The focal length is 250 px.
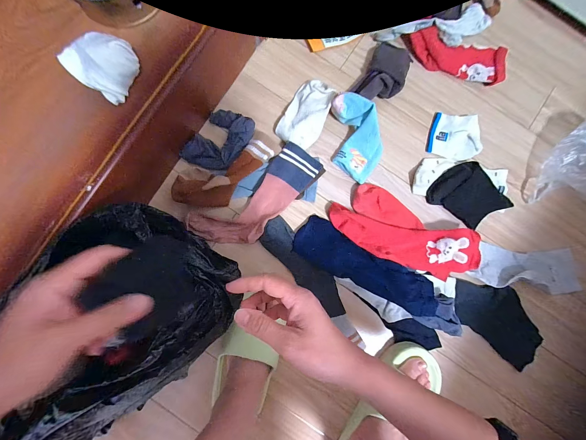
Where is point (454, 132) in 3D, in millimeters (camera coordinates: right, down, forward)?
(325, -175, 505)

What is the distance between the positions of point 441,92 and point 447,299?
416mm

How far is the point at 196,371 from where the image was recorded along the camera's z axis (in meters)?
0.466

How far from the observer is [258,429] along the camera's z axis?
0.455 meters

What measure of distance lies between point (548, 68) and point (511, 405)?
0.709m

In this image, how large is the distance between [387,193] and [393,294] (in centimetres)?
19.0

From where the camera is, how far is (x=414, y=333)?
0.487 meters

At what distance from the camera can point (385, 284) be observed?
0.463 metres

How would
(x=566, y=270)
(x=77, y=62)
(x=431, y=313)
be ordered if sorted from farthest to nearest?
1. (x=566, y=270)
2. (x=431, y=313)
3. (x=77, y=62)

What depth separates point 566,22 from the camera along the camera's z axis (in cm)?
52.9

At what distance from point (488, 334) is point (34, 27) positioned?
944mm

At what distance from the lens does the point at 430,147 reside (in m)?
0.507

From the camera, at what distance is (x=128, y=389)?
314 mm

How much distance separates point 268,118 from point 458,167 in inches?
15.39

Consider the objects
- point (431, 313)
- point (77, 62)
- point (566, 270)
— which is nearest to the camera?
point (77, 62)

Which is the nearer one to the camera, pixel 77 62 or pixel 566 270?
pixel 77 62

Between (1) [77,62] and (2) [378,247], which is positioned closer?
(1) [77,62]

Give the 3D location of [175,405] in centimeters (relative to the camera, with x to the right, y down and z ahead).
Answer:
(-21.3, 33.6, 45.5)

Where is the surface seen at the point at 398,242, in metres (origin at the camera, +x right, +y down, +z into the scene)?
(0.195, 0.042, 0.464)

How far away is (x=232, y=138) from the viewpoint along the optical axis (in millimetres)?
483

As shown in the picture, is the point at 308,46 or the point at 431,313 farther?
the point at 308,46

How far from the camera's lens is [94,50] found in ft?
1.005

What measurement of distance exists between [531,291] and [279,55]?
70.9 centimetres
